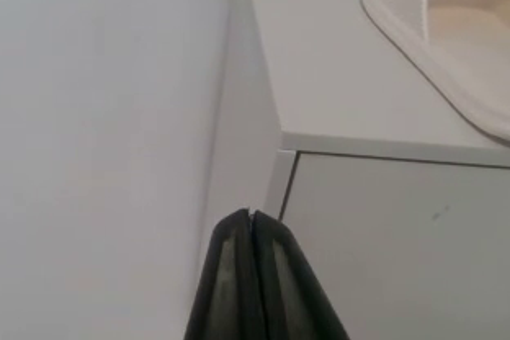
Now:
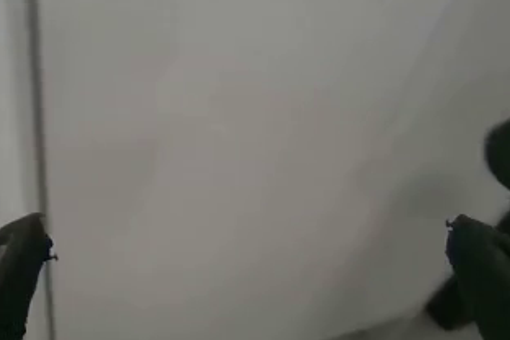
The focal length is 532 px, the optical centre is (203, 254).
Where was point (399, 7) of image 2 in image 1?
out of view
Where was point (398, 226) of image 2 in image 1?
out of view
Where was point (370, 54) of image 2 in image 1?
out of view
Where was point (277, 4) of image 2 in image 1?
out of view
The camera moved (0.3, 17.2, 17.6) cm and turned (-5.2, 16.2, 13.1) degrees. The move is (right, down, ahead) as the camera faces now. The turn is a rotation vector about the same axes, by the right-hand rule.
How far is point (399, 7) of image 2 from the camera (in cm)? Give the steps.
Match in image 1: out of view, so can't triangulate
Depth: about 31.9 cm
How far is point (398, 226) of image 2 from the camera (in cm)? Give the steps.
Match in image 1: out of view, so can't triangulate
Depth: about 53.2 cm
